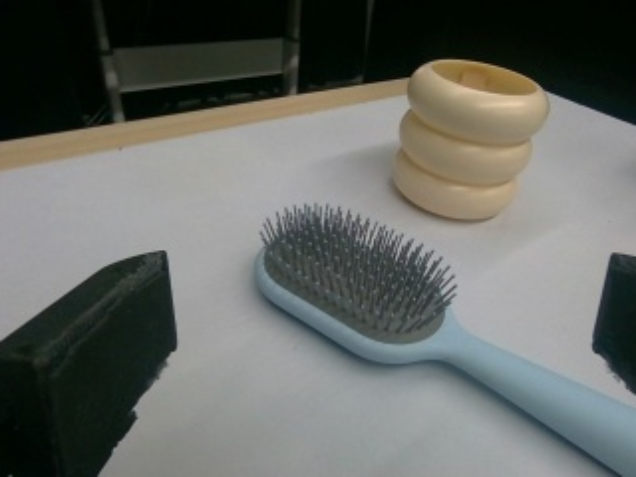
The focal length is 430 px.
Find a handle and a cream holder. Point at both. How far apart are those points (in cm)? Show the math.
Handle: pixel (625, 438), depth ≈ 18.4 cm
Cream holder: pixel (474, 120), depth ≈ 28.6 cm
Gap in the image plane ≈ 16.9 cm
Depth gap = 28.6 - 18.4 = 10.2 cm
Straight-line distance = sqrt(gap in the image plane^2 + depth gap^2) = sqrt(16.9^2 + 10.2^2) = 19.7 cm
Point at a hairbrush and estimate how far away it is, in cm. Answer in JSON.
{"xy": [358, 281], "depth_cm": 22.9}
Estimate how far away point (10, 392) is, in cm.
5.4
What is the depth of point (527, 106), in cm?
28.8
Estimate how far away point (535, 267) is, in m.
0.31
